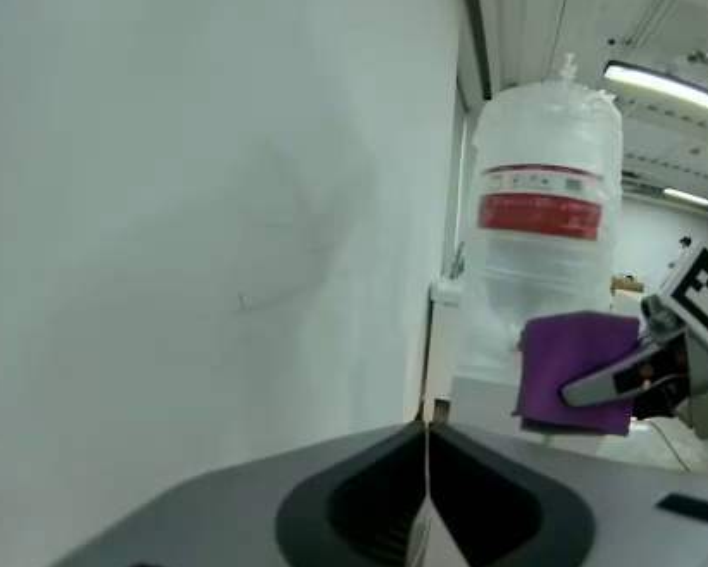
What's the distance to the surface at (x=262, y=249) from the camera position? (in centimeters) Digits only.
35.9
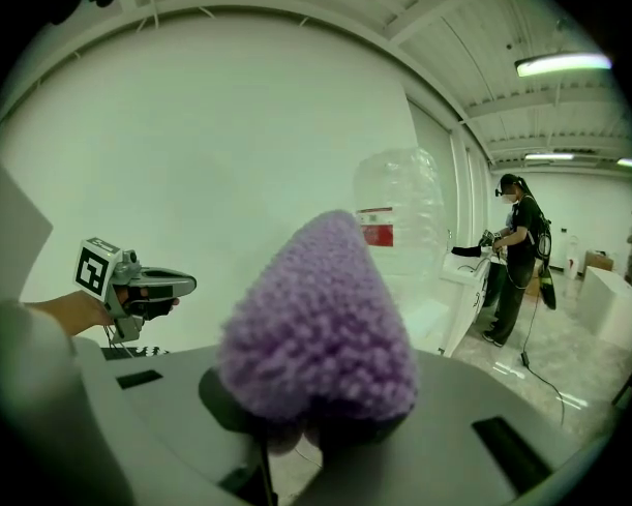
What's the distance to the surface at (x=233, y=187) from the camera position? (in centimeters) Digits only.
56.8
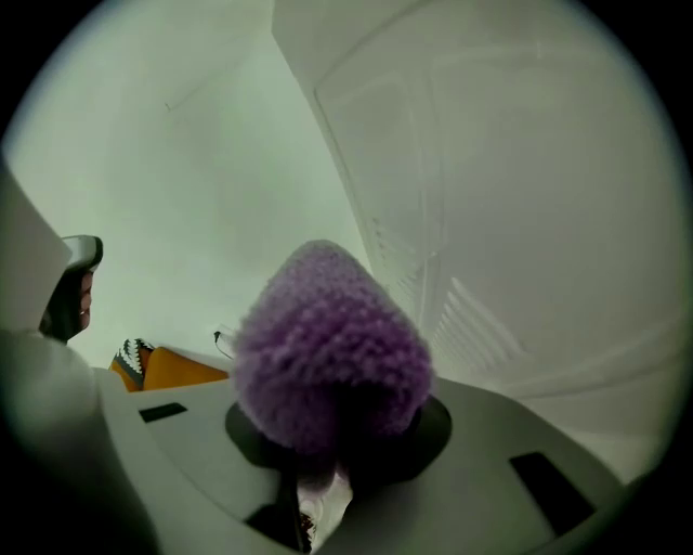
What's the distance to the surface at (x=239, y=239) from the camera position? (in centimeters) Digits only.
35.1
